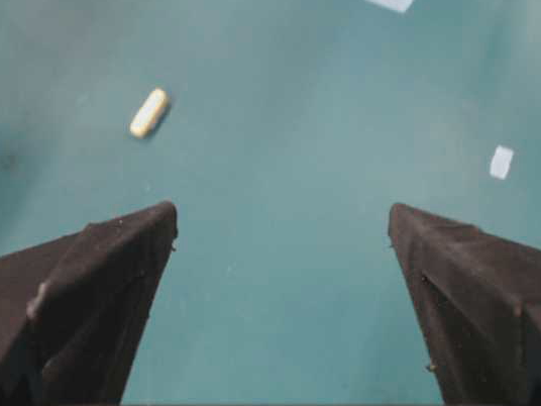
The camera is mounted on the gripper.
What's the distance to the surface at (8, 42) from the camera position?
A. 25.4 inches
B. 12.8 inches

B

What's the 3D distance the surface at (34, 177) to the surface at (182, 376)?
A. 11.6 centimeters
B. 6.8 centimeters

A

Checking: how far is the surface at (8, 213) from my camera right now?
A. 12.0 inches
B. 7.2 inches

A

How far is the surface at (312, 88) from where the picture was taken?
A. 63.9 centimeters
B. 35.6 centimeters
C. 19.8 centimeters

B

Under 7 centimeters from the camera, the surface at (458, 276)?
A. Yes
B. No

B

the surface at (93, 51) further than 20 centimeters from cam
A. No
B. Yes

B

